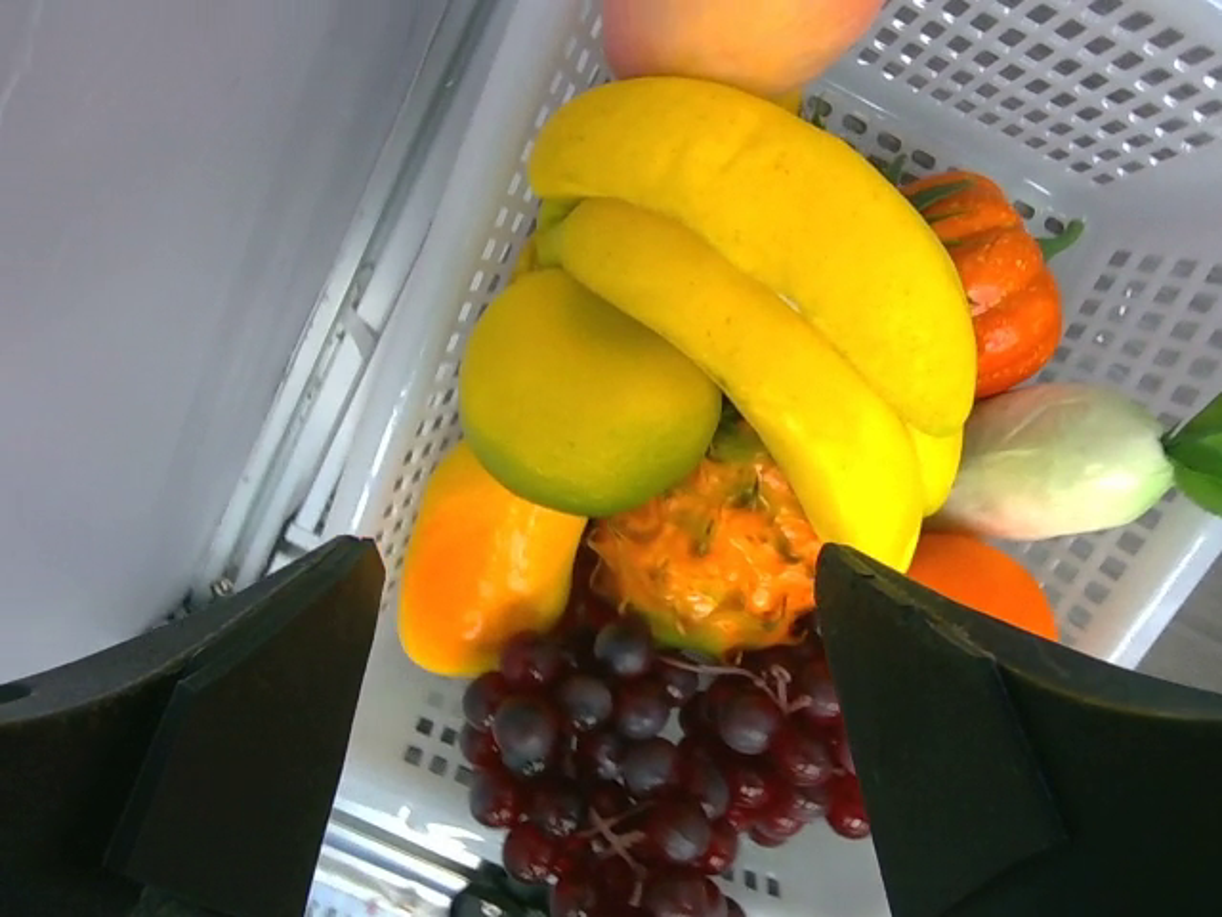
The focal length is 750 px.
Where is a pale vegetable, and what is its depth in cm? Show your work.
Position in the image: (1062, 459)
Opposite edges: (1077, 384), (1077, 532)
Apparent size = 532 - 384 = 148 px
True size: about 4.8 cm
Distance = focal length * true size / apparent size = 750 * 4.8 / 148 = 24.3 cm
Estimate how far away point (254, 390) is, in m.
0.347
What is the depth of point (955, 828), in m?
0.091
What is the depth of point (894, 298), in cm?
17.8
